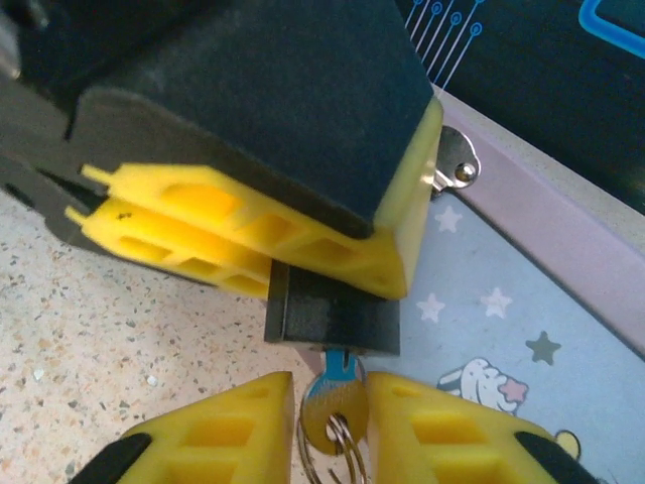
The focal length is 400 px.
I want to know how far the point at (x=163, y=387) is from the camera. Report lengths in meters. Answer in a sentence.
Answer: I'd say 0.164 metres.
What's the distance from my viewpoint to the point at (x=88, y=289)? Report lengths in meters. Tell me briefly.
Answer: 0.185 metres or so.
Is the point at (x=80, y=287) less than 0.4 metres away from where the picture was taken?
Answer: Yes
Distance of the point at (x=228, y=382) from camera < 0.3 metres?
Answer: Yes
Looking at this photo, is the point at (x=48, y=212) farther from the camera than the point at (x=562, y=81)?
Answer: No
